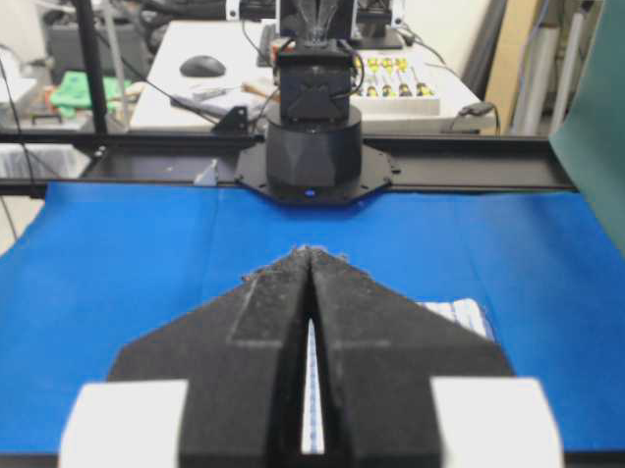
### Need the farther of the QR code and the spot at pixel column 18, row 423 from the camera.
No QR code visible.

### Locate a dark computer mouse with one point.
column 202, row 65

